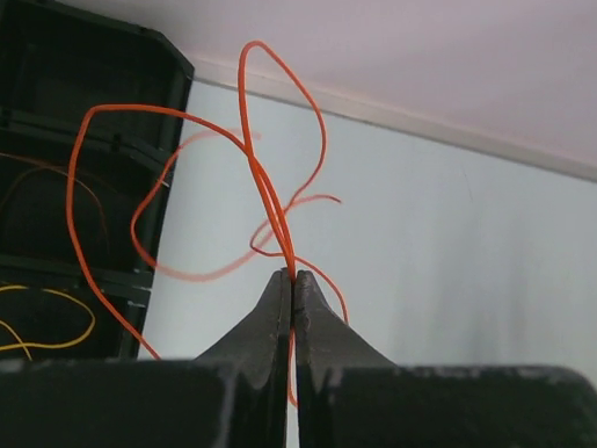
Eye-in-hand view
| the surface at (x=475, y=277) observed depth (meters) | 0.579 |
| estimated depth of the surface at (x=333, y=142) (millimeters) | 555 |
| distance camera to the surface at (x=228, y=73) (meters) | 0.530 |
